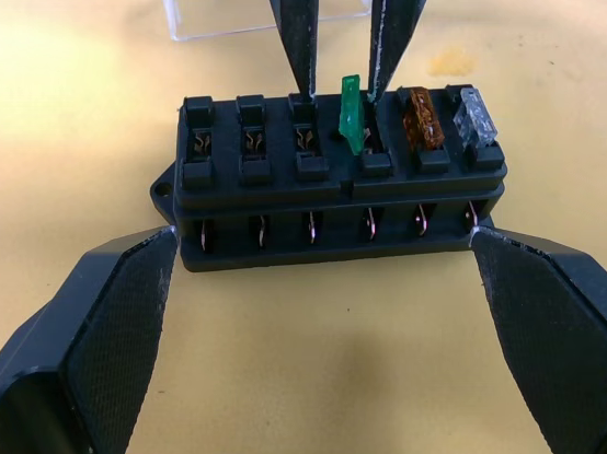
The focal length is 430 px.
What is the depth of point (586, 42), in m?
0.20
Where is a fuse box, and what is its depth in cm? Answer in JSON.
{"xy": [333, 182], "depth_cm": 12.6}
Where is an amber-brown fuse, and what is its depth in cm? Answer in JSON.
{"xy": [420, 118], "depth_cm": 13.3}
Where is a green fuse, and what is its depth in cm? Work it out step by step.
Pixel: (352, 116)
Edges: (351, 76), (351, 151)
Apparent span = 151 - 76 = 75 px
Physical span ≈ 2.3 cm
Distance from the camera = focal length * physical span / apparent span = 430 * 2.3 / 75 = 13.2 cm
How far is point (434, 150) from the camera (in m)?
0.13
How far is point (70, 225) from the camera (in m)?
0.15
